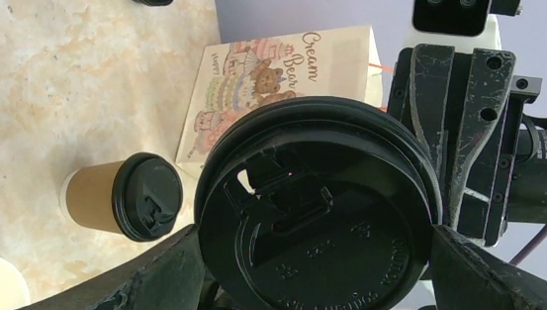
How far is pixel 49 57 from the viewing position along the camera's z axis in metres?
0.46

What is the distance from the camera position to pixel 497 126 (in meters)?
0.21

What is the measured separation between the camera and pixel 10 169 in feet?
1.36

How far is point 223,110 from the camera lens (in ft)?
2.12

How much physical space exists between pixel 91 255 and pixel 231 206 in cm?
41.4

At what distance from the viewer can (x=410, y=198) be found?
13.0cm

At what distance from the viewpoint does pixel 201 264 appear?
0.457 ft

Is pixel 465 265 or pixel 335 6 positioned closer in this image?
pixel 465 265

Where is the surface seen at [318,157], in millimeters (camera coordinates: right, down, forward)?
(14, 1, 128)

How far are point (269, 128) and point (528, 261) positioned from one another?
0.78 meters

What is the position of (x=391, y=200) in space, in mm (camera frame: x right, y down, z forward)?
(37, 14, 131)

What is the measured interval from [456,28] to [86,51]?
40.5 centimetres

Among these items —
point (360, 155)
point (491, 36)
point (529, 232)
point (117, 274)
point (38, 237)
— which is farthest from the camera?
point (529, 232)

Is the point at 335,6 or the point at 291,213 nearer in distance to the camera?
the point at 291,213

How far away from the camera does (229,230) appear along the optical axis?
5.48 inches

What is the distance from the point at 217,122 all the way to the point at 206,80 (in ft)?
0.27

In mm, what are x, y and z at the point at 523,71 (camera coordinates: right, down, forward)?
(407, -136, 663)

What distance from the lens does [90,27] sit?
506 millimetres

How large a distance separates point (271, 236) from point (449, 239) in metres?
0.06

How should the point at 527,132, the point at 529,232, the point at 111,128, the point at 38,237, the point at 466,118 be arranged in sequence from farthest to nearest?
the point at 529,232 > the point at 111,128 > the point at 38,237 > the point at 527,132 > the point at 466,118

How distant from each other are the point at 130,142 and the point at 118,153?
0.077 ft

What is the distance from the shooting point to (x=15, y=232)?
16.29 inches

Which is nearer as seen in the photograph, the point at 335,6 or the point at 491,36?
the point at 491,36
